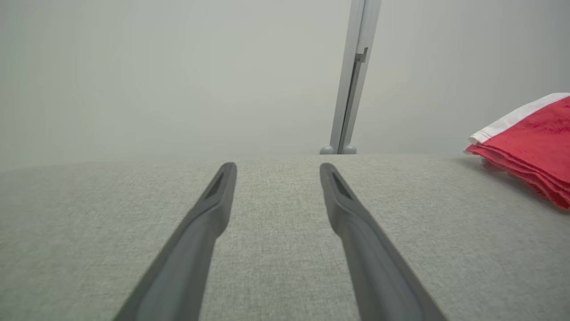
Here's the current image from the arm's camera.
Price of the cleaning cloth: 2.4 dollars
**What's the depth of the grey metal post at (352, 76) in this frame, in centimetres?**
The camera is 55.2cm from the grey metal post at (352, 76).

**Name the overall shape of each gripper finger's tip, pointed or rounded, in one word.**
Rounded

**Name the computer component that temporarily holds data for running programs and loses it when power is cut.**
RAM (random-access memory)

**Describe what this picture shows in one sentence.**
Two grey gripper fingers reach over a light grey fabric-like surface, with a folded red and white cloth on the right and a metal post against a pale wall behind.

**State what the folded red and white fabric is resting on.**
It is resting on the light grey surface, on the right side.

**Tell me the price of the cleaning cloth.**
The cleaning cloth costs 2.4 dollars.

